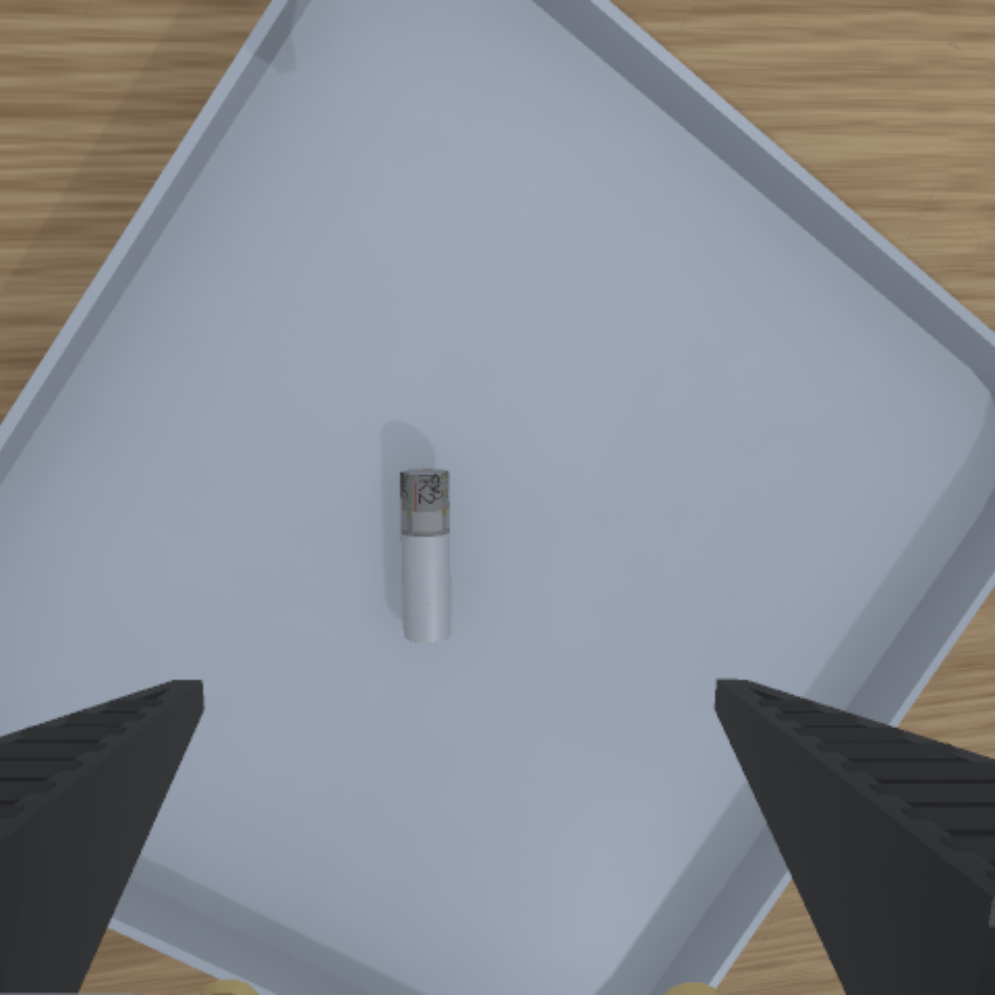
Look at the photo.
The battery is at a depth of 23 cm.
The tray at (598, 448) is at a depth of 24 cm.
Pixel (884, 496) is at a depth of 26 cm.
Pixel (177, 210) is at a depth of 22 cm.
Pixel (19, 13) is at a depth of 21 cm.
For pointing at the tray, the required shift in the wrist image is up.
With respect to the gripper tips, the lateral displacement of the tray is 4 cm to the right.
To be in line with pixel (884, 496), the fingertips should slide 14 cm to the right.
